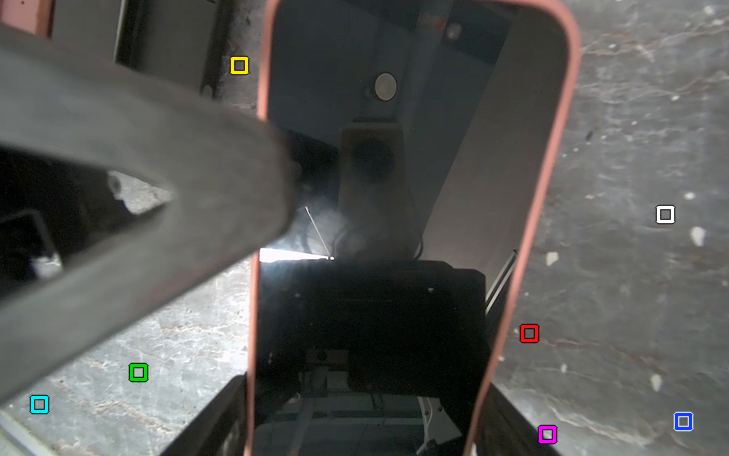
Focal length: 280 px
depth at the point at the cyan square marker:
0.208m
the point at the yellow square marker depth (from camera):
0.161m
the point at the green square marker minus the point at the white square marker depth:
0.069m
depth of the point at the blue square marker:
0.112m
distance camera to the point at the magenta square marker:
0.124m
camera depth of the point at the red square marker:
0.125m
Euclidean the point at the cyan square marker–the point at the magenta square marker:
0.345m
